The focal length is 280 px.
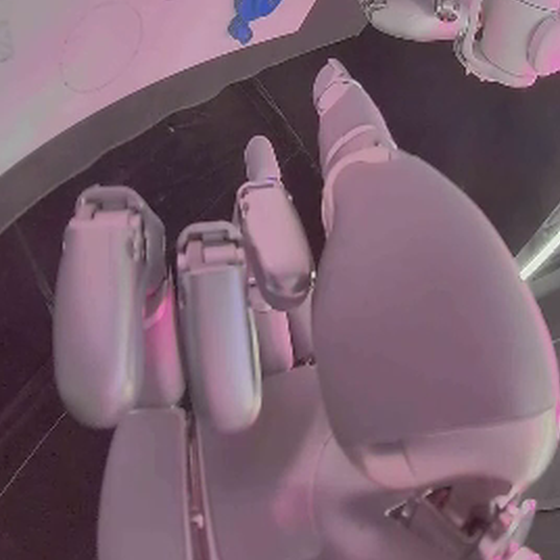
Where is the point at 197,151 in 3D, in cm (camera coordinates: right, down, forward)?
(-26.4, -30.2, 82.2)

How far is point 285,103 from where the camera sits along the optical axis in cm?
93.5

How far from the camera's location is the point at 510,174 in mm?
820

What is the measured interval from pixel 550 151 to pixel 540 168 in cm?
7.7

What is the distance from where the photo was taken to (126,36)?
0.519ft

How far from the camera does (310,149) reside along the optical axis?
3.225 feet

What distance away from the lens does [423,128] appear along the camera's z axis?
850 millimetres

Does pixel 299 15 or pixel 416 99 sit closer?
pixel 299 15

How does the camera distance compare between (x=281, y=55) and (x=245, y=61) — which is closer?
(x=245, y=61)

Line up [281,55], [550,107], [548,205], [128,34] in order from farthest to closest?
[548,205] → [550,107] → [281,55] → [128,34]

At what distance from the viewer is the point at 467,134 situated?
0.81 metres

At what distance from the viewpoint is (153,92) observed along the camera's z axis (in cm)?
24.1

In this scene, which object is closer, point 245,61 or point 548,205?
point 245,61

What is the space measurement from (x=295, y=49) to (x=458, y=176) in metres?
0.80

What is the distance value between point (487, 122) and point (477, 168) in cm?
15.2

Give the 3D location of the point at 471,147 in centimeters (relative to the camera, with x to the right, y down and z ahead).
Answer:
(70.6, -37.4, 82.8)

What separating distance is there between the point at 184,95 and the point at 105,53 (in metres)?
0.15

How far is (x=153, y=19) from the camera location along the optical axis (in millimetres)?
165

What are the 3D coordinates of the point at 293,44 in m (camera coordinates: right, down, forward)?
(0.011, -0.318, 0.410)

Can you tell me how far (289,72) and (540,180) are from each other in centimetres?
109.0

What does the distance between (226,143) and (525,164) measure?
114.9cm

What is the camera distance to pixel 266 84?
3.000 feet

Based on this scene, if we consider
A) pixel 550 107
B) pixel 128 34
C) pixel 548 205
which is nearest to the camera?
pixel 128 34
